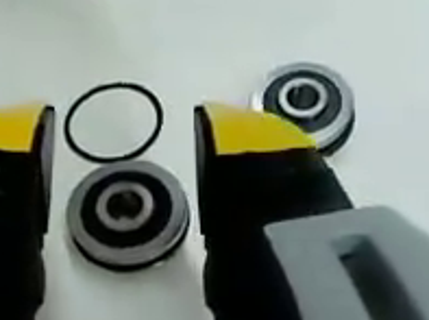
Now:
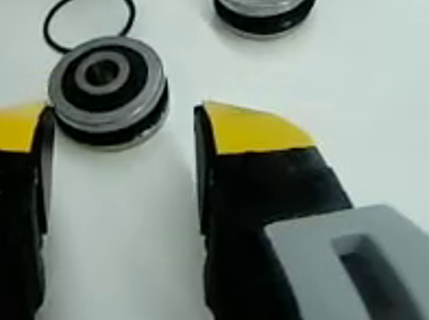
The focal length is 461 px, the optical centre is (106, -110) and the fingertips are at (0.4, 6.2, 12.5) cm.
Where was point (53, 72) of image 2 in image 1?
[74, 194]
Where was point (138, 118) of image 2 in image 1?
[158, 254]
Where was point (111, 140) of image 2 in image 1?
[132, 268]
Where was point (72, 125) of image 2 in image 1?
[94, 255]
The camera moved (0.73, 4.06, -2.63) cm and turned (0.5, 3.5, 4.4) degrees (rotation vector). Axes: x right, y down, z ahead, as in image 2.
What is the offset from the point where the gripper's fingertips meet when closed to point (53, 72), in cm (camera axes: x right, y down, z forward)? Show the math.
In image 1: (74, 194)
Lens distortion: too large to triangulate
Depth by eye ~ 15.9 cm
Right of the camera ~ -2.0 cm
Down from the camera ~ 6.7 cm
From the fingertips = (right, down, depth) - fingertips = (-2.0, 6.7, 15.9) - (0.4, 6.2, 12.5) = (-2.4, 0.5, 3.4) cm
Between the fingers? no
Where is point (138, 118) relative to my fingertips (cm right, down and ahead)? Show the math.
In image 1: (158, 254)
Lens distortion: too large to triangulate
Depth by eye ~ 13.7 cm
Right of the camera ~ 1.0 cm
Down from the camera ~ 7.4 cm
From the fingertips = (right, down, depth) - fingertips = (1.0, 7.4, 13.7) - (0.4, 6.2, 12.5) = (0.6, 1.2, 1.2) cm
Between the fingers? maybe
